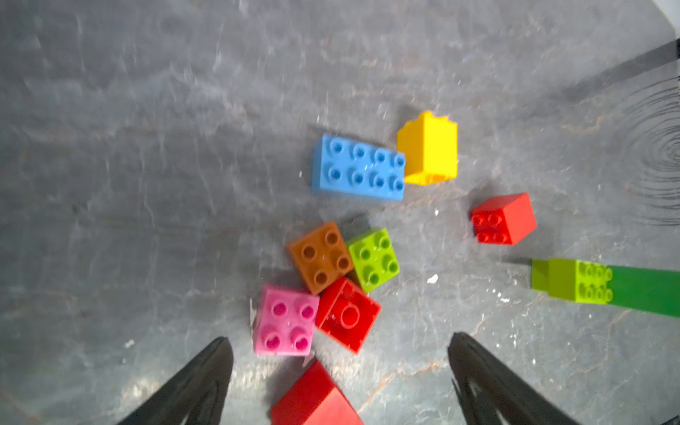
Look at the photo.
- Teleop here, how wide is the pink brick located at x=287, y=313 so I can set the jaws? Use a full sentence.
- Edge to edge, the pink brick located at x=287, y=313 spans 0.033 m.
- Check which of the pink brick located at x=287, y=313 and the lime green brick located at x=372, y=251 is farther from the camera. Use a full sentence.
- When the pink brick located at x=287, y=313 and the lime green brick located at x=372, y=251 are compared by camera distance, the farther is the lime green brick.
